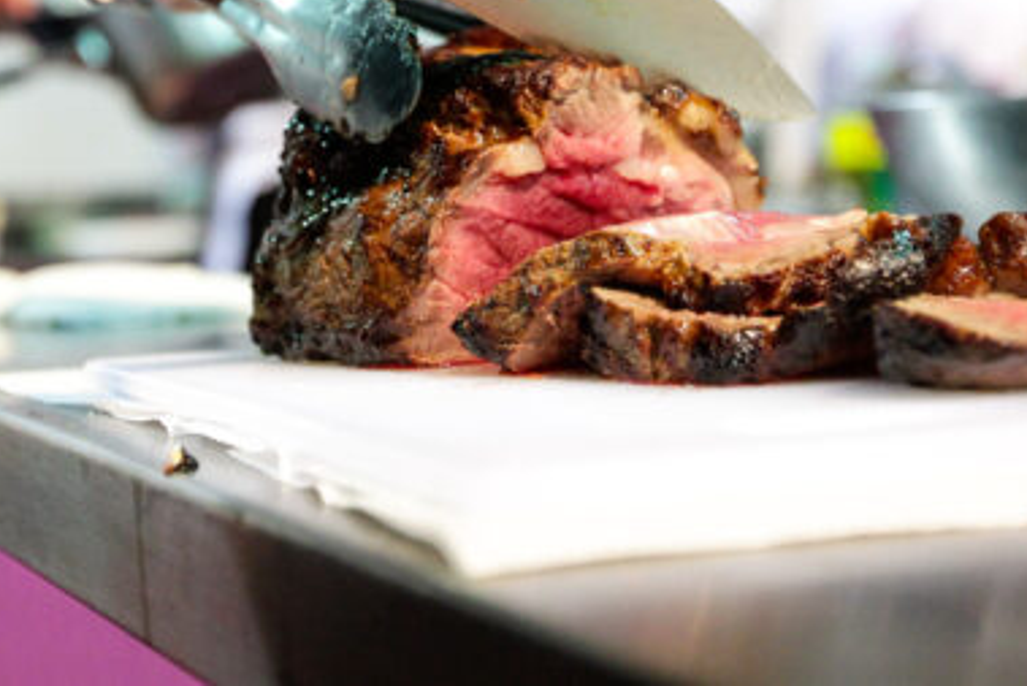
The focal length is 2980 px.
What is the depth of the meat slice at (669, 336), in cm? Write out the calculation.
Endpoints: (583, 329), (775, 359)
Real span ≈ 4.1 cm
Apparent span = √((775 − 583)² + (359 − 329)²) = 194 px
Depth = focal length × real span / apparent span = 2980 × 4.1 / 194 = 63.0 cm
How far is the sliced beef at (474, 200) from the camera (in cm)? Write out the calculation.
Endpoints: (254, 343), (735, 113)
Real span ≈ 12.6 cm
Apparent span = √((735 − 254)² + (343 − 113)²) = 533 px
Depth = focal length × real span / apparent span = 2980 × 12.6 / 533 = 70.4 cm
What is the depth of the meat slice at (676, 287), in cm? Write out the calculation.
Endpoints: (492, 291), (924, 291)
Real span ≈ 9.1 cm
Apparent span = 924 − 492 = 432 px
Depth = focal length × real span / apparent span = 2980 × 9.1 / 432 = 62.8 cm
